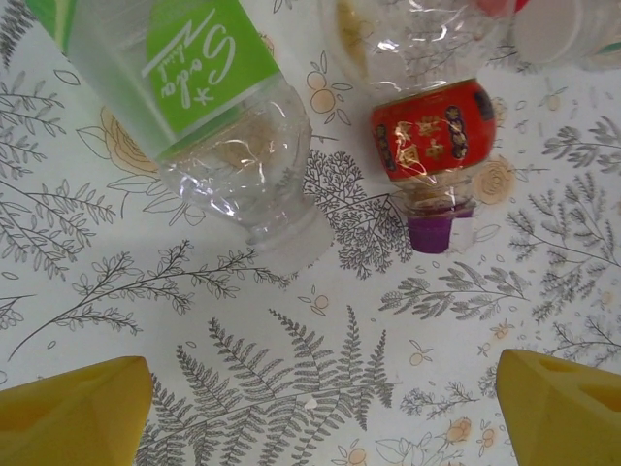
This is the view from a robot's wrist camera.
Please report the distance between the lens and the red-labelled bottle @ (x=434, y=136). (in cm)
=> The red-labelled bottle @ (x=434, y=136) appears at a camera distance of 15.2 cm.
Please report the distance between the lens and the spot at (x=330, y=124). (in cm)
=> The spot at (x=330, y=124) appears at a camera distance of 18.9 cm.
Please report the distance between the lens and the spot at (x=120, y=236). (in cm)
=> The spot at (x=120, y=236) appears at a camera distance of 16.6 cm.
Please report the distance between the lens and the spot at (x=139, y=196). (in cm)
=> The spot at (x=139, y=196) appears at a camera distance of 16.6 cm.
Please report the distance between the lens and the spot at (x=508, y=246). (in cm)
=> The spot at (x=508, y=246) appears at a camera distance of 23.6 cm.
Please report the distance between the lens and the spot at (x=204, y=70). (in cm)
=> The spot at (x=204, y=70) appears at a camera distance of 11.4 cm.
